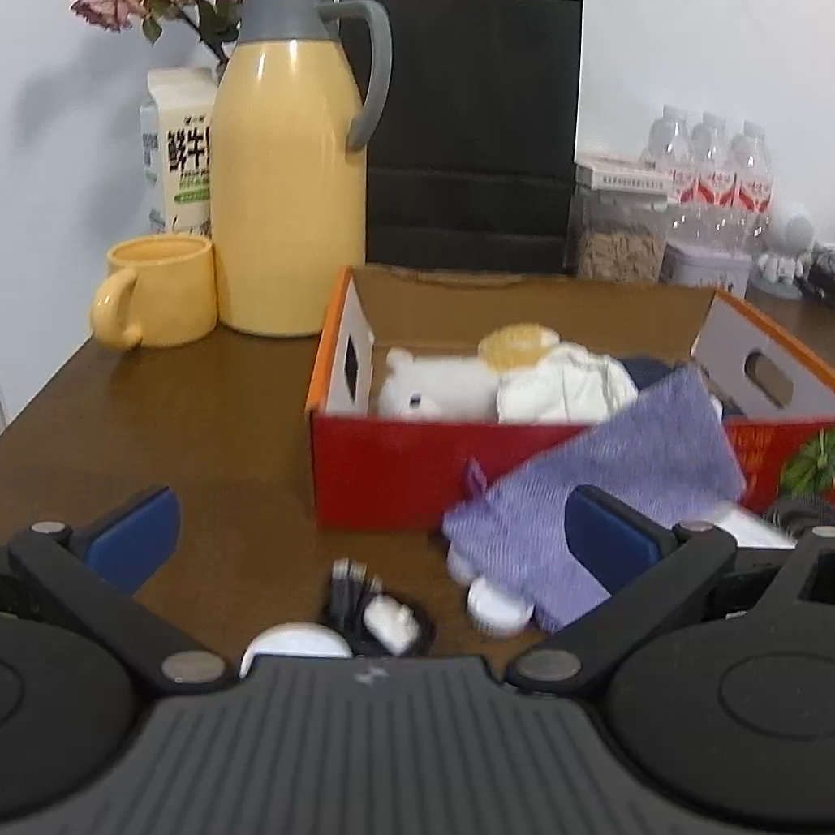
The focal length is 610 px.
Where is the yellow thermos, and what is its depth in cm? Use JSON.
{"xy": [288, 173], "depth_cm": 46.9}
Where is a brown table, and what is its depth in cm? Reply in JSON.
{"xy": [166, 432], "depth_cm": 37.8}
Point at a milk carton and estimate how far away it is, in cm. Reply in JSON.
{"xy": [178, 157], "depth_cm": 54.0}
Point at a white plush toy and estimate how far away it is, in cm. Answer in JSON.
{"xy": [434, 388], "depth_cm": 35.1}
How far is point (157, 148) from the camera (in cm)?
53.6
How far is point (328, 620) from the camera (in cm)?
22.9
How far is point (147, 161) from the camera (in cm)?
57.2
